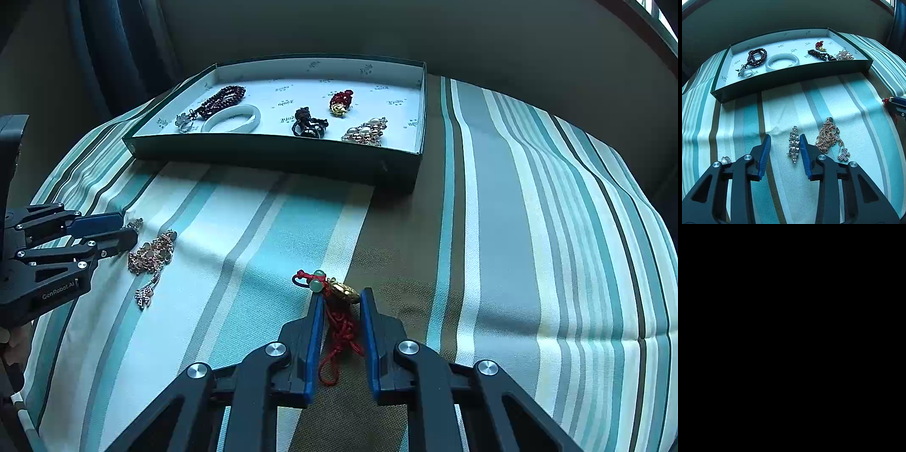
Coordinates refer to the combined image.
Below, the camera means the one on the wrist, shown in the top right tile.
What's the depth to point (804, 70)?
[A] 6.0 inches [B] 3.2 inches [C] 1.7 inches [D] 0.9 inches
Answer: A
Who is nearer to the camera, point (858, 111) or the brooch at pixel (793, 145)?
[A] point (858, 111) [B] the brooch at pixel (793, 145)
Answer: B
Distance of the brooch at pixel (793, 145) relative to the tray at pixel (791, 76)?
[A] 8.4 inches [B] 3.9 inches
Answer: B
Which one's nearer, the tray at pixel (791, 76) or point (777, 188)?
[A] the tray at pixel (791, 76) [B] point (777, 188)
Answer: B
At what distance from the camera does point (739, 55) appear?
[A] 9.4 inches [B] 6.2 inches
Answer: A
Tell me the distance from the viewpoint to point (747, 172).
[A] 1.3 inches [B] 4.1 inches [C] 2.3 inches [D] 0.7 inches
Answer: C
From the camera, how far is point (843, 181)?
[A] 5.2 inches [B] 2.4 inches
Answer: B
what is distance of point (707, 159) to the camera
[A] 2.2 inches [B] 8.3 inches [C] 4.2 inches [D] 16.3 inches
Answer: C
